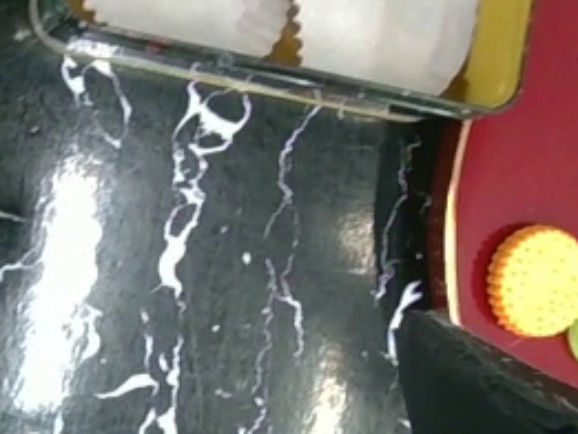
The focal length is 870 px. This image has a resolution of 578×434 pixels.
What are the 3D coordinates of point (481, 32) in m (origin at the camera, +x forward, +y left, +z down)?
(0.349, -0.073, -0.072)

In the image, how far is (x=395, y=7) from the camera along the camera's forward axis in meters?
0.352

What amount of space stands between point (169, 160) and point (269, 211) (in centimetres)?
4.6

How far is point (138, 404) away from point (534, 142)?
205mm

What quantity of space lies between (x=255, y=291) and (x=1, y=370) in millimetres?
104

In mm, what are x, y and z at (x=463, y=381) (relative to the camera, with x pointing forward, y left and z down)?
(127, -24, 23)

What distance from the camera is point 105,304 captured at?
31.9cm

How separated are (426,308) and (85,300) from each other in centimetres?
14.9

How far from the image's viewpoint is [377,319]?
37.1 cm

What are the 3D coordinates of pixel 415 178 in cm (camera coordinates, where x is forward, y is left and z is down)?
(37.3, -5.1, -1.6)

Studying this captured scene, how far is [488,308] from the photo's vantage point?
0.388 metres

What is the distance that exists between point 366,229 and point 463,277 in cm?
5.0

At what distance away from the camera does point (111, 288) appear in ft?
1.050

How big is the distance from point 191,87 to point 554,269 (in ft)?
0.579

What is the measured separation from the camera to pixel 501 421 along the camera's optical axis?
114 millimetres

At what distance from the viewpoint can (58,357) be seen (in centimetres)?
31.3

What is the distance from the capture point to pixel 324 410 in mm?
364

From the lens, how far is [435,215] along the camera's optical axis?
1.194ft
